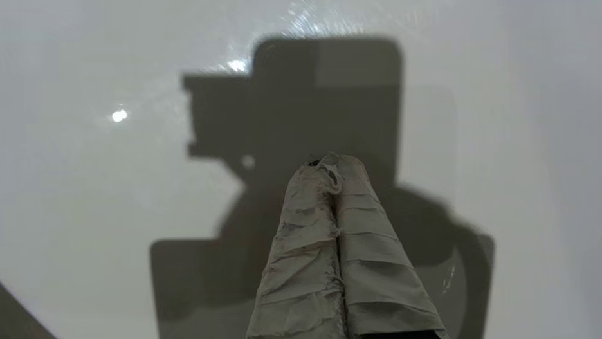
depth of the spot at pixel x=480, y=223: 6.4 inches
closest between the spot at pixel x=550, y=336 and the spot at pixel x=249, y=79: the spot at pixel x=249, y=79
measured depth of the spot at pixel x=567, y=217: 6.3 inches
depth reading for the spot at pixel x=511, y=310: 6.7 inches
